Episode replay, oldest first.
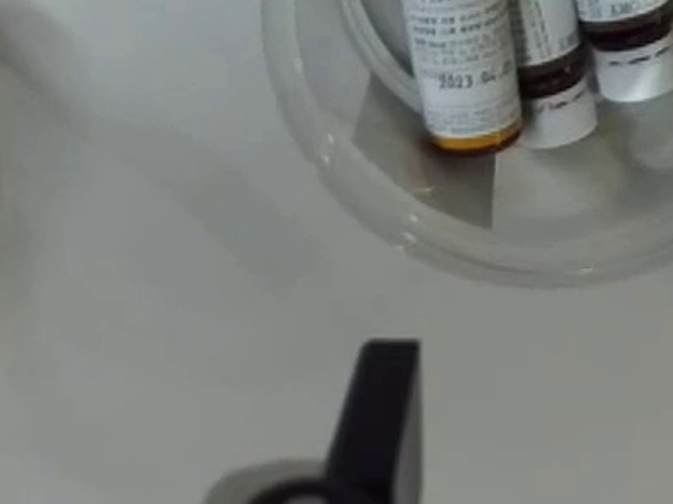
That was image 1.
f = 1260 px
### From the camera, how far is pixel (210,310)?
~36.5 cm.

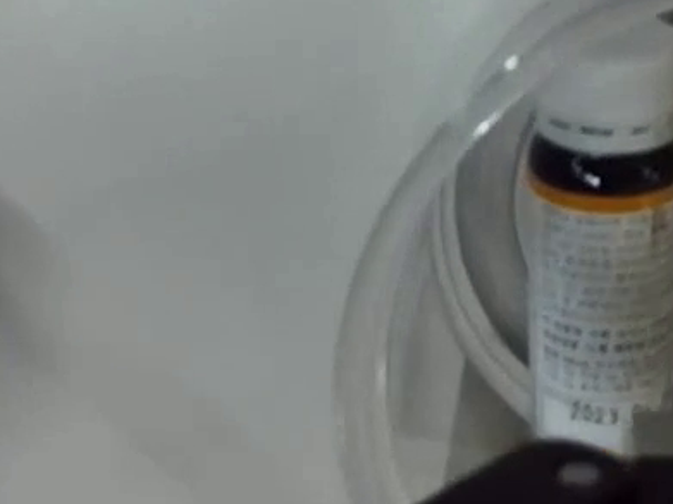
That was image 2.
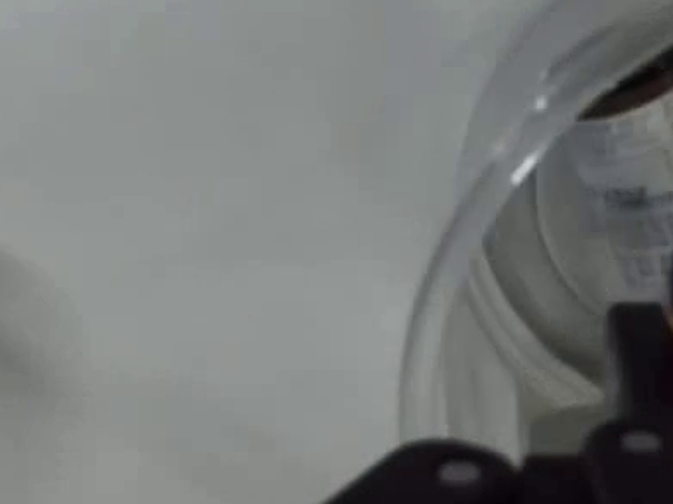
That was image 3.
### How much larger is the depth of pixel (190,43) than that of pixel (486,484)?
~9.0 cm.

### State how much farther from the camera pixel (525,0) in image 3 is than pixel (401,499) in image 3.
~8.7 cm.

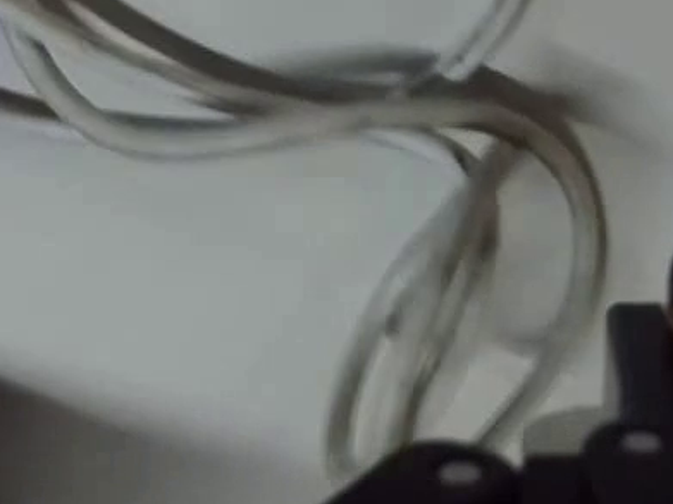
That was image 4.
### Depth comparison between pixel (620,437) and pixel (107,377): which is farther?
Pixel (107,377).

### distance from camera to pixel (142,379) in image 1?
~37.6 cm.

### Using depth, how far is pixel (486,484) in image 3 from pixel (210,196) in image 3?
~11.2 cm.

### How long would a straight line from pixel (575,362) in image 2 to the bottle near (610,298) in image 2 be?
~1.3 cm.

